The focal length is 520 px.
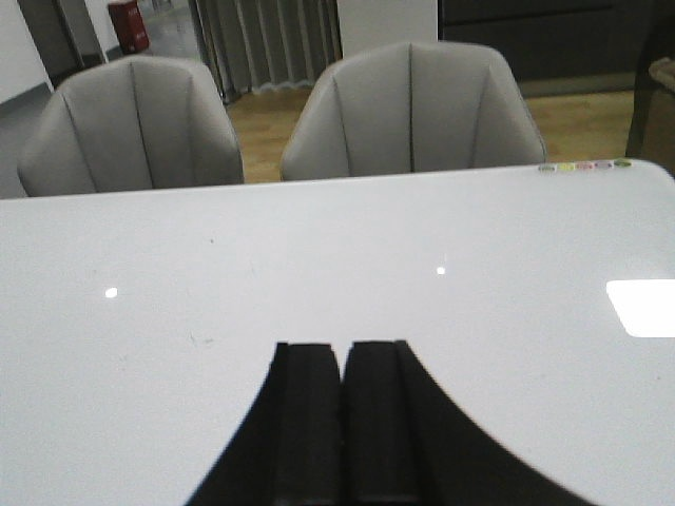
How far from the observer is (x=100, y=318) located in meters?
0.638

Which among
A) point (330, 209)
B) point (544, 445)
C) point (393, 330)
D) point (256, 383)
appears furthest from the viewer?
point (330, 209)

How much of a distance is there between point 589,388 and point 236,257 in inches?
17.83

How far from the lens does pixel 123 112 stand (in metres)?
1.171

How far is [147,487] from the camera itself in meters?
0.438

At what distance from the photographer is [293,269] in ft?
2.236

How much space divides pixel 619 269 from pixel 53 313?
2.262 feet

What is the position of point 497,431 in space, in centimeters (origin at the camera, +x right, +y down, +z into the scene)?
(14.0, 16.3, 44.7)

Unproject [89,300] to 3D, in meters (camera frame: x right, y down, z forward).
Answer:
(-0.315, 0.077, 0.673)

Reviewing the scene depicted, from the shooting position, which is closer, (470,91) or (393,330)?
(393,330)

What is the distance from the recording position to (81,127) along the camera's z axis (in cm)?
115.6

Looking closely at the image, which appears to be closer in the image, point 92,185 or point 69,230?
point 69,230

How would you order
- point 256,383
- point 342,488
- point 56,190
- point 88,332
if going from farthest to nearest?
point 56,190 > point 88,332 > point 256,383 > point 342,488

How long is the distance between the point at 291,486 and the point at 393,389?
0.100 ft

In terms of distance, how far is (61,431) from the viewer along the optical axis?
19.62 inches

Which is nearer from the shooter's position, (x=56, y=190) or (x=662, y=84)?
(x=56, y=190)

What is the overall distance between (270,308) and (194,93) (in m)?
0.671

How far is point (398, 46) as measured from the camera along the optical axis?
999 millimetres

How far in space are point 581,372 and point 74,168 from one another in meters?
1.089

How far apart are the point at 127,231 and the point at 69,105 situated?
1.637 ft

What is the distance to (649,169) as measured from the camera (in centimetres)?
80.0

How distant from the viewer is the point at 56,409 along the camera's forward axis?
52.4cm

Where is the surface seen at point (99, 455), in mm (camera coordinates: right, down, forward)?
(-211, 193, 471)
